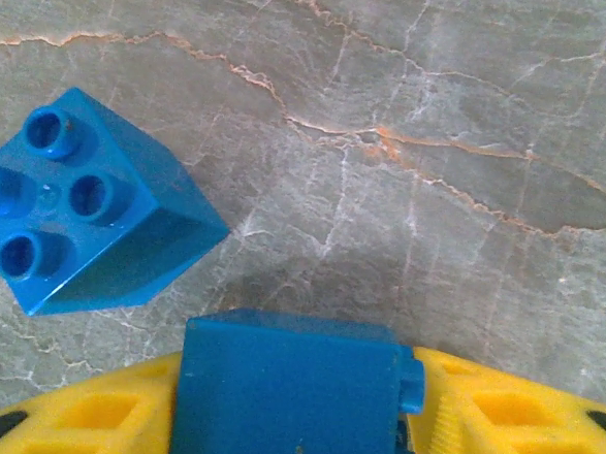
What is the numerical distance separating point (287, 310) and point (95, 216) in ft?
0.171

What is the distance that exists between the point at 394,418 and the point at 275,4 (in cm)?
11.0

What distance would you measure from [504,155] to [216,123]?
0.251 feet

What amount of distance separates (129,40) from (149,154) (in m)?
0.056

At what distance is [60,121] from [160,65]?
56mm

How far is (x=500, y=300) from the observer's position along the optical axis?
0.311 feet

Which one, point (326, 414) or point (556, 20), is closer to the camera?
point (326, 414)

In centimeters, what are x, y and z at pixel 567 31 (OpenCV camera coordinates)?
(6.8, -5.0, 10.1)

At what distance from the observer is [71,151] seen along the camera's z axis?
0.073m

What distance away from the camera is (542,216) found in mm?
96

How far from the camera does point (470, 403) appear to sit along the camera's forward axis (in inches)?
2.62

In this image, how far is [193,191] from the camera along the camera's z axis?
0.102 metres

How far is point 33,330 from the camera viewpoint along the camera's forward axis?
0.112 metres

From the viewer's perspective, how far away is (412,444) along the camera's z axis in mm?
88

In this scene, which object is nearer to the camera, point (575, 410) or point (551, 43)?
point (575, 410)

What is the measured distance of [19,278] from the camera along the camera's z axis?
0.068m

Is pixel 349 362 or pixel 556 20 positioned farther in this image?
pixel 556 20

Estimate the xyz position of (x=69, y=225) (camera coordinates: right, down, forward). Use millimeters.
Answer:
(-42, 0, 72)

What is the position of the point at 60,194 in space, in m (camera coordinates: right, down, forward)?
(-0.044, -0.006, 0.073)

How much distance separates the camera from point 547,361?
91 mm

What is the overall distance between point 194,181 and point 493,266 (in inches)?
3.16
